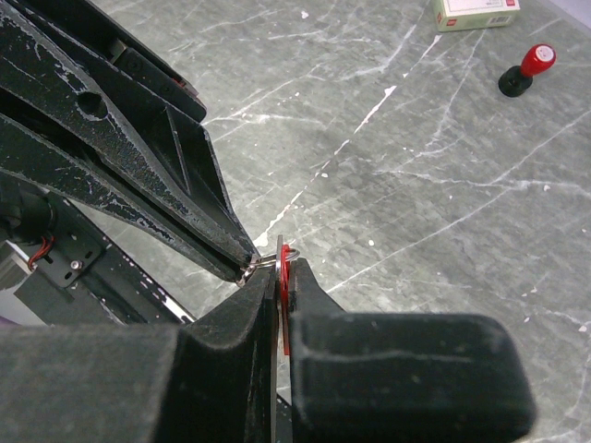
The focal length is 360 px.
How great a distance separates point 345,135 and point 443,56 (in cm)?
20.1

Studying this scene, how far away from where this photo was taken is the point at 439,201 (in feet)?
1.642

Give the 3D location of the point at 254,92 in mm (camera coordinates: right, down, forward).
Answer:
(-69, -183, 525)

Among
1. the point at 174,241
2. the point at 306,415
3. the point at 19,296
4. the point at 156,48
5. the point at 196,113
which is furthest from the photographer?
the point at 156,48

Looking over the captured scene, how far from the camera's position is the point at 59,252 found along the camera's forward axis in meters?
0.460

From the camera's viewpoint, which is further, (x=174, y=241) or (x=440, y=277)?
(x=440, y=277)

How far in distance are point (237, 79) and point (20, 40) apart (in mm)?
451

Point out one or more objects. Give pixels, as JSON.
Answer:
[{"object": "keyring", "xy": [267, 262]}]

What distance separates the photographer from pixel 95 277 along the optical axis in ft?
1.525

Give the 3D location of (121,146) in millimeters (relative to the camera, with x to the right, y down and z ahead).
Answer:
(-62, -25, 123)

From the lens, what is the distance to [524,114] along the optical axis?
53.1 cm

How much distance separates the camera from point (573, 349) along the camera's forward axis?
0.467 m

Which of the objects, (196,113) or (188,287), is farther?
(188,287)

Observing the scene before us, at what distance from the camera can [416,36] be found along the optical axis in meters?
0.551

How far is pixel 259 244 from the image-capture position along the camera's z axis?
48.1 cm

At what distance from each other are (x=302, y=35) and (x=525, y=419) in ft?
1.950

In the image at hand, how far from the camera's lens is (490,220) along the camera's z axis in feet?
1.632

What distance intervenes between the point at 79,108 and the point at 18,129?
20mm
